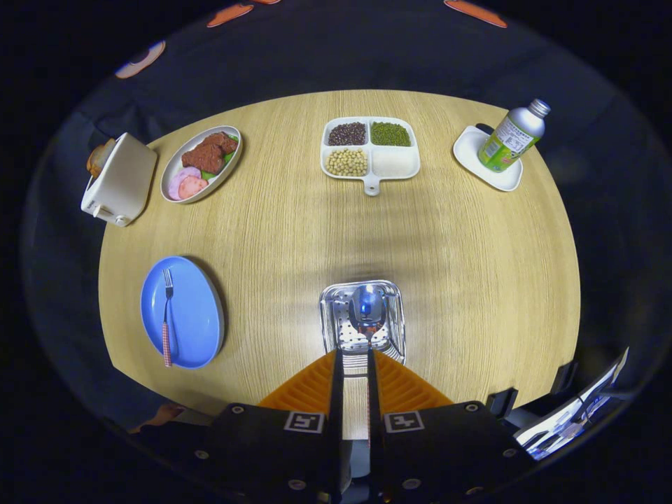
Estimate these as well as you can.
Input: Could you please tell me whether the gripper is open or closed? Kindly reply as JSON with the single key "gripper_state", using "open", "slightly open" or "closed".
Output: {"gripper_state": "slightly open"}
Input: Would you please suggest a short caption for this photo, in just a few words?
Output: Robot gripper above a table of food and dishes
Input: What distance separates the blue plate @ (192, 328) from the camera? Use centimetres. A rough figure will do.
Output: 30 centimetres
Input: Give the depth of the small white dish @ (472, 150) relative to the camera. Use centimetres. A rough figure will do.
Output: 31 centimetres
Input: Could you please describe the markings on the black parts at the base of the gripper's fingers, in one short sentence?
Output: Each one carries a square black-and-white marker, similar to a simple printed code.
